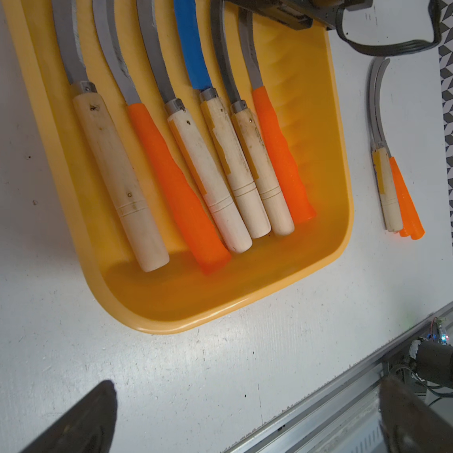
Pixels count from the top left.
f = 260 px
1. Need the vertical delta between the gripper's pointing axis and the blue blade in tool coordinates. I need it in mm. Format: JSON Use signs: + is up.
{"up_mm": 151}
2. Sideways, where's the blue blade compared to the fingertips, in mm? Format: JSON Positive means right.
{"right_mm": -38}
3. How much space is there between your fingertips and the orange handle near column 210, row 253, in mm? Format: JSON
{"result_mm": 144}
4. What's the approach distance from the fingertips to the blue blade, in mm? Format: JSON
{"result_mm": 237}
